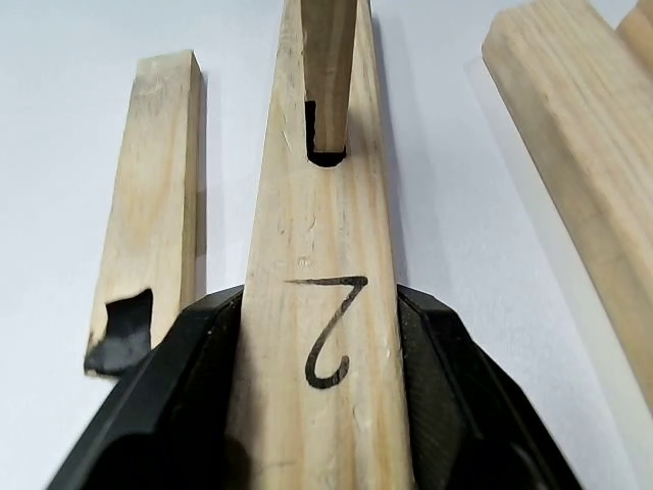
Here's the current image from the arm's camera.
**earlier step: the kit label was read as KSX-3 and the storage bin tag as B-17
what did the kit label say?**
it said KSX-3

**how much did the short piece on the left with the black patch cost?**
can't tell its price from the photo.

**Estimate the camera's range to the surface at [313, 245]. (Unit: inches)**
4

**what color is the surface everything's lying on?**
white

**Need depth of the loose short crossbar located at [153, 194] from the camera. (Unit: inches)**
4

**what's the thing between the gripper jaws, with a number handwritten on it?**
a long piece of wood

